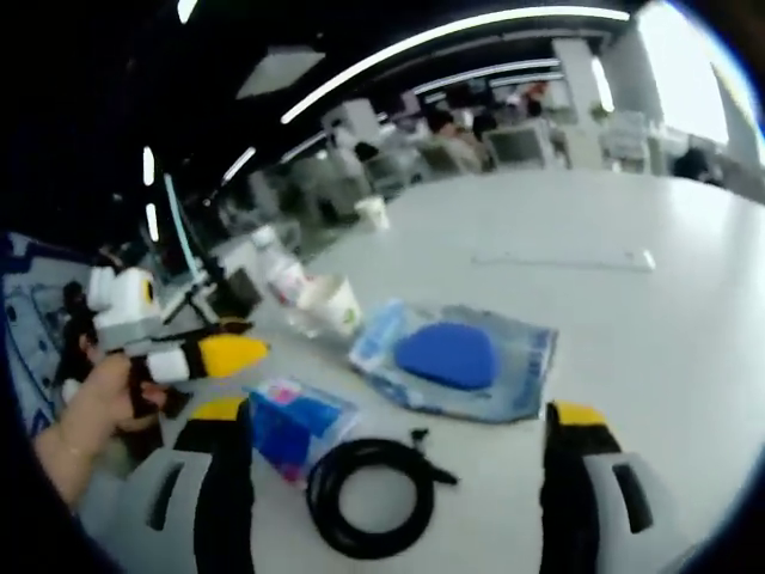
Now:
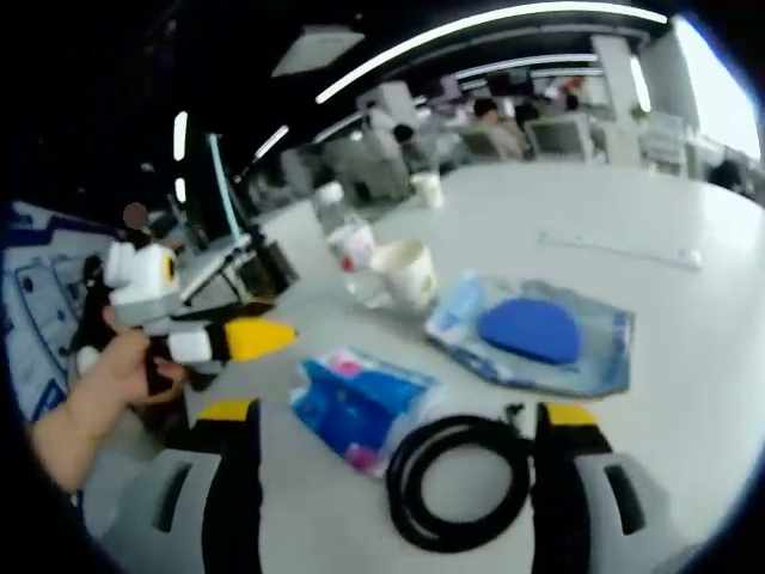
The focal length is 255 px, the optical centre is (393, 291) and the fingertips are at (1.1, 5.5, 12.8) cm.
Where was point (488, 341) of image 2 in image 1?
[404, 368]
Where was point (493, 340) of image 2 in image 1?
[408, 367]
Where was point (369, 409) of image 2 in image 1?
[296, 432]
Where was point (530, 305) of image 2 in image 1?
[448, 330]
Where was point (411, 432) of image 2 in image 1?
[327, 453]
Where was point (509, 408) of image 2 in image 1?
[414, 432]
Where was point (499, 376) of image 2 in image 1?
[410, 402]
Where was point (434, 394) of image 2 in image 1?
[350, 418]
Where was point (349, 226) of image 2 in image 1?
[281, 264]
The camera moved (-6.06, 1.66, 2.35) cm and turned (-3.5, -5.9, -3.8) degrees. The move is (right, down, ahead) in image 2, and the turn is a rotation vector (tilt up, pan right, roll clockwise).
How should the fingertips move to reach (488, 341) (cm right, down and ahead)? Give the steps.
Match in image 1: (404, 368)
Lens distortion: too large to triangulate
Depth ≈ 23.2 cm
Right of the camera ≈ 9.2 cm
Down from the camera ≈ 4.9 cm
Offset = (right, down, depth) - fingertips = (9.2, 4.9, 23.2) - (1.1, 5.5, 12.8) = (8.1, -0.6, 10.4) cm
Would the fingertips close on that exact spot? no
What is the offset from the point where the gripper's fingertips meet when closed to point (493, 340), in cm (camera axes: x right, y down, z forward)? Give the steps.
Match in image 1: (408, 367)
Lens distortion: too large to triangulate
Depth ≈ 22.8 cm
Right of the camera ≈ 9.6 cm
Down from the camera ≈ 4.7 cm
Offset = (right, down, depth) - fingertips = (9.6, 4.7, 22.8) - (1.1, 5.5, 12.8) = (8.5, -0.8, 10.0) cm
Would the fingertips close on that exact spot? no
